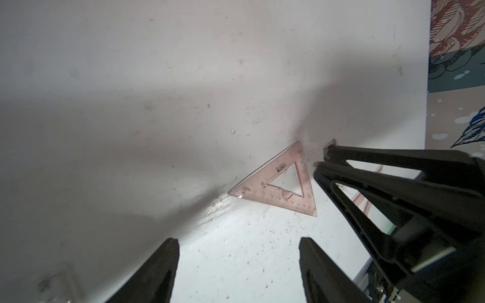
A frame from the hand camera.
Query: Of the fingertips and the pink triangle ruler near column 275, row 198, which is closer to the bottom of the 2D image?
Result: The fingertips.
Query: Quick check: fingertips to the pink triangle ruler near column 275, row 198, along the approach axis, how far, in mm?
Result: Around 56 mm.
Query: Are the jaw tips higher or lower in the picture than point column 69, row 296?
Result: Higher.
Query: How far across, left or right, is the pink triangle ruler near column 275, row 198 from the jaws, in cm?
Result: 3.2 cm to the right.
